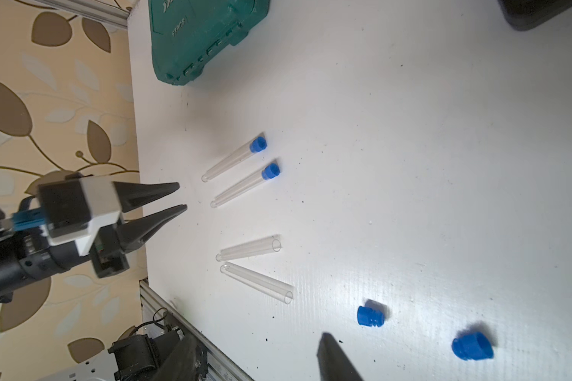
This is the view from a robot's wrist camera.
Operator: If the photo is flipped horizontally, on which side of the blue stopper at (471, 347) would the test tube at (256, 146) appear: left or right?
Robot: Right.
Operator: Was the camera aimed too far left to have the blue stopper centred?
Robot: Yes.
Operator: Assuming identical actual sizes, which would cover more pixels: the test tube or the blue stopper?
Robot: The blue stopper.
